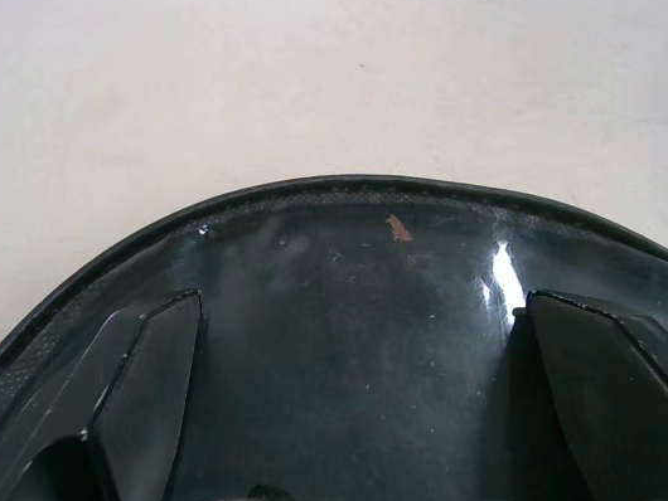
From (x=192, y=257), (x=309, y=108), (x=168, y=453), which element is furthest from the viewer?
(x=309, y=108)

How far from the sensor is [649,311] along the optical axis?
0.104 m

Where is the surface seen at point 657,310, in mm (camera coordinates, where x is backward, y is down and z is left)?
(-104, 13, -67)

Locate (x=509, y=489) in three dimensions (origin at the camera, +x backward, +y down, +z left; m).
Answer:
(-0.087, 0.043, -0.031)

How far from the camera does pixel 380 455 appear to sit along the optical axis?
90 mm

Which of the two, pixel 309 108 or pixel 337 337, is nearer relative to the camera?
pixel 337 337

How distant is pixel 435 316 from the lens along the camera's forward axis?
0.337ft

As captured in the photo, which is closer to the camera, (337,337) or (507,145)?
(337,337)

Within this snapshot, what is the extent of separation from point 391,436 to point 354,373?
0.044 feet

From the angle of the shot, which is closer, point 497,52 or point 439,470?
point 439,470

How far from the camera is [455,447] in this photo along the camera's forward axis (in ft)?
0.298

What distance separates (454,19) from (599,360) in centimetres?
13.6

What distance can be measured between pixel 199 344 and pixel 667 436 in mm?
79

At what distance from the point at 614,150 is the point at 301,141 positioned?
0.088 m

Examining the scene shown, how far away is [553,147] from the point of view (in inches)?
5.56

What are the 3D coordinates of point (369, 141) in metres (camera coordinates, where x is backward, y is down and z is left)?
(-0.144, -0.031, -0.010)

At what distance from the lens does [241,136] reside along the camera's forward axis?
146 millimetres

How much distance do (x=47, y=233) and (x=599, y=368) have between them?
128 mm

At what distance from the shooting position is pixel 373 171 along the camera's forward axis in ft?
0.457

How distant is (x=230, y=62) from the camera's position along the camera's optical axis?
0.163m

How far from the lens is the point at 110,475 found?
0.195 ft

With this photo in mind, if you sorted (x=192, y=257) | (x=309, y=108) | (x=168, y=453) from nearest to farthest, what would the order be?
(x=168, y=453) → (x=192, y=257) → (x=309, y=108)
